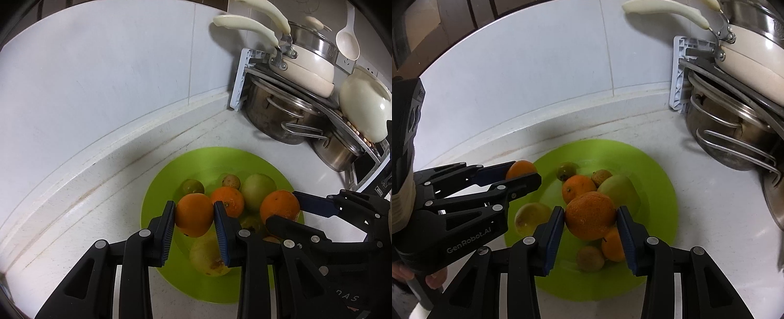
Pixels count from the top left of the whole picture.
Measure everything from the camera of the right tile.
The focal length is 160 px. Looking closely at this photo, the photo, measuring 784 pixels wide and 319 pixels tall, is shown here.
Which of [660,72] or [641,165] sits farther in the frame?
[660,72]

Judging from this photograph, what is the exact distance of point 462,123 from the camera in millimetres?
240

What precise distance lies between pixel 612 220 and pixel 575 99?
230 millimetres

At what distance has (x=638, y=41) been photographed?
21.4cm

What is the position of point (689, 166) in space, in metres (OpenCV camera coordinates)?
(0.154, 0.009, 0.210)

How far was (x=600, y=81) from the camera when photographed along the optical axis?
26.2 centimetres

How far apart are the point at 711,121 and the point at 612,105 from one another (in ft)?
0.578

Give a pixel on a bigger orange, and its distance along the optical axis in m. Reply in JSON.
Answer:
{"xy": [591, 216], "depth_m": 0.106}

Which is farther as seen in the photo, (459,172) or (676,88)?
(676,88)

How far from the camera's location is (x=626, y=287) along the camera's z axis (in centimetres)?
11.3

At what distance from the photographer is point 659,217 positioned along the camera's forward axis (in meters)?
0.157

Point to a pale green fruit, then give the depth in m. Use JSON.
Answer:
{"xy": [620, 190], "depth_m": 0.152}

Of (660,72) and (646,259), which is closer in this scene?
(646,259)

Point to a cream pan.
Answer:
(758, 65)

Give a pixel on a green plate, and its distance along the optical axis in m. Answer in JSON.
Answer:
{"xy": [661, 185], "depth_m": 0.180}

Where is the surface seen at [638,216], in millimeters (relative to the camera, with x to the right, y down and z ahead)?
(58, 66, 172)

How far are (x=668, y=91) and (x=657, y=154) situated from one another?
15.2cm

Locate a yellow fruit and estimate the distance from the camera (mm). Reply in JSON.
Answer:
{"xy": [530, 217], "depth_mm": 146}

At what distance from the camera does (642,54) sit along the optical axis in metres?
0.234

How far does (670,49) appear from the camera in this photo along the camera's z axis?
228mm

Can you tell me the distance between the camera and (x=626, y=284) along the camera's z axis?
11.6cm

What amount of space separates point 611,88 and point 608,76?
1.01 inches
